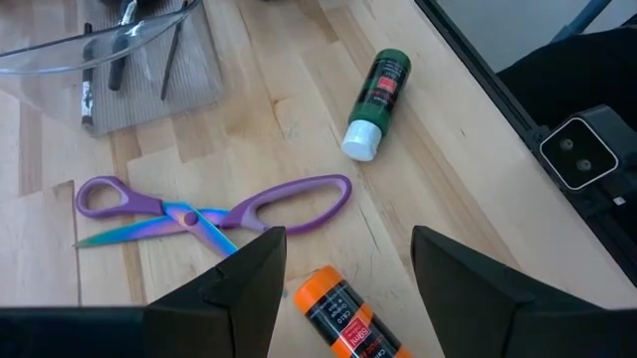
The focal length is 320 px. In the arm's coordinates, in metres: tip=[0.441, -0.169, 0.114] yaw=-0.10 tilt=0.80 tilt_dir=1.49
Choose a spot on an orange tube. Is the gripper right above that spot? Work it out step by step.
Orange tube: at (343, 317)
Where the gripper would land: (341, 281)
Error right in the image: about 0.001 m
Error up in the image: about -0.021 m
Image right, in the arm's axes = (cos(yaw), sin(yaw)) = (cos(-0.10), sin(-0.10)) = (0.995, -0.100)
Image up, in the arm's axes = (-sin(yaw), cos(yaw)) = (0.100, 0.995)
Move = error right * image right + error up * image up = 0.001 * (0.995, -0.100) + (-0.021) * (0.100, 0.995) = (-0.001, -0.021) m
Target = tip + move = (0.441, -0.169) + (-0.001, -0.021) = (0.440, -0.190) m
Distance to move = sqrt((-0.001)^2 + (-0.021)^2) = 0.021 m
Lined up (within 0.02 m)? 0.021 >= 0.02, so no
